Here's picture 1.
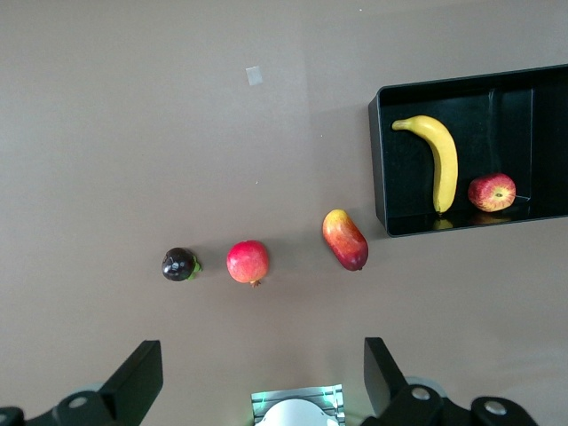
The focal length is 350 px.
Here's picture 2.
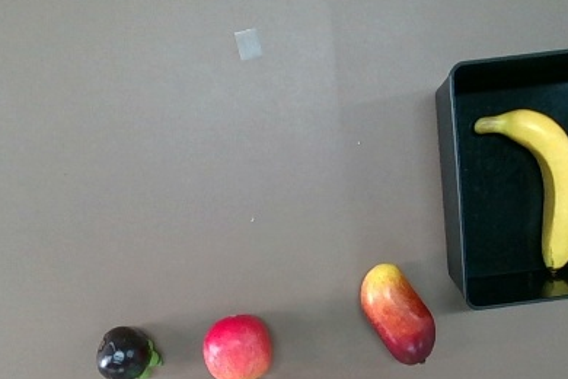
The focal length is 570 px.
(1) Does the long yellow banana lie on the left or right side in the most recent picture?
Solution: right
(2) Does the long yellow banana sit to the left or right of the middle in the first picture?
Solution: right
